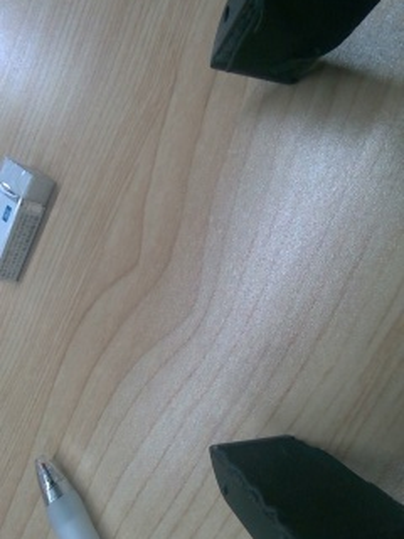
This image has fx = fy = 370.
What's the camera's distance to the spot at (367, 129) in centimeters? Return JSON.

{"estimate_cm": 9.1}

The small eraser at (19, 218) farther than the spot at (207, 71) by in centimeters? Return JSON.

{"estimate_cm": 2.1}

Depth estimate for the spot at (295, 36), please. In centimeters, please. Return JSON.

{"estimate_cm": 7.5}

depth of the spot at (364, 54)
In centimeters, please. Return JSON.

{"estimate_cm": 9.3}

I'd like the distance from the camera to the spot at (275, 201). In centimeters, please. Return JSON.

{"estimate_cm": 10.0}

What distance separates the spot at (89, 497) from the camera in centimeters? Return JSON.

{"estimate_cm": 12.3}

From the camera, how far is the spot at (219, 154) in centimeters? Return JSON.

{"estimate_cm": 10.9}

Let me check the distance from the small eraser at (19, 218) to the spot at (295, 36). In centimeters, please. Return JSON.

{"estimate_cm": 10.6}

